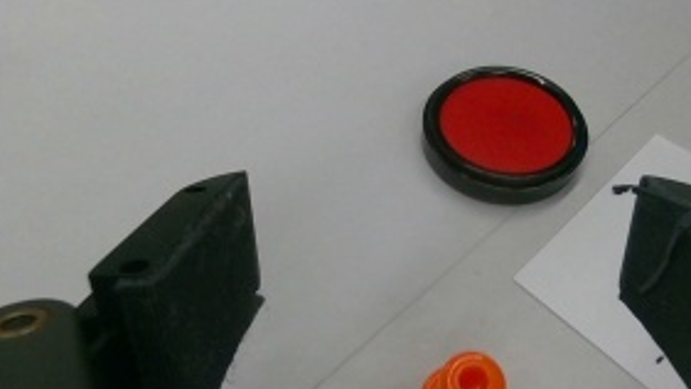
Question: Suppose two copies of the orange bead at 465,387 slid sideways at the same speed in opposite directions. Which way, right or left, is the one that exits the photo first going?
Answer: right

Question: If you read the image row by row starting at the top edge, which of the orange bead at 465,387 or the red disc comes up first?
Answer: the red disc

